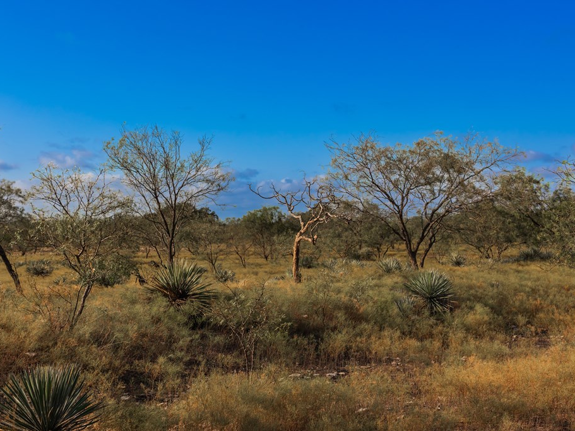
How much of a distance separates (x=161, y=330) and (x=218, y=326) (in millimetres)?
1958

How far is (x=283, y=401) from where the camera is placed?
7.14 metres

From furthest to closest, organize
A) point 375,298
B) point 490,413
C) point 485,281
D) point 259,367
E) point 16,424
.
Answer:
1. point 485,281
2. point 375,298
3. point 259,367
4. point 490,413
5. point 16,424

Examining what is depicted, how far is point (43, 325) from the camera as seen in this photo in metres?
10.1

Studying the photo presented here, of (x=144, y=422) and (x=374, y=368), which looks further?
(x=374, y=368)

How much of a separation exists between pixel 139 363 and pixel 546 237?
774 inches

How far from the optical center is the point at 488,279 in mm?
20424

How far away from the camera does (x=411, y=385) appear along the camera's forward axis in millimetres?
9149

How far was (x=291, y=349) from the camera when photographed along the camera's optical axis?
1167 cm

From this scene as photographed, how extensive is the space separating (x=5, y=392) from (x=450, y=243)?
4003cm

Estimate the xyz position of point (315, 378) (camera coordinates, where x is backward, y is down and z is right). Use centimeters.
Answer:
(-936, 387, 65)

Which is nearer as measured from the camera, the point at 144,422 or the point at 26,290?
the point at 144,422

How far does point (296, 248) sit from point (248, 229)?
24953 mm

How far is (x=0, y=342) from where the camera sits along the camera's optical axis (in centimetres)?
910

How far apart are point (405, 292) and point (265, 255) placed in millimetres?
26476

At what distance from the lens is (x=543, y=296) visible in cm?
1853

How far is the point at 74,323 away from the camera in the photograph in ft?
35.0

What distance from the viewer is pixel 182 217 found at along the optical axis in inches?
965

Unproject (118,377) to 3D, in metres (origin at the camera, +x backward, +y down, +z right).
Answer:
(-9.00, 3.76, -3.92)

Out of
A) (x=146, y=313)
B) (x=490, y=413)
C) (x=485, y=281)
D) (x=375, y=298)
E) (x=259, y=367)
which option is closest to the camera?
(x=490, y=413)

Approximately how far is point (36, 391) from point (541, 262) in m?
32.0

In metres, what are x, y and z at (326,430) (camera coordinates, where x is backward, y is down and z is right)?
(-6.26, 3.42, 0.62)
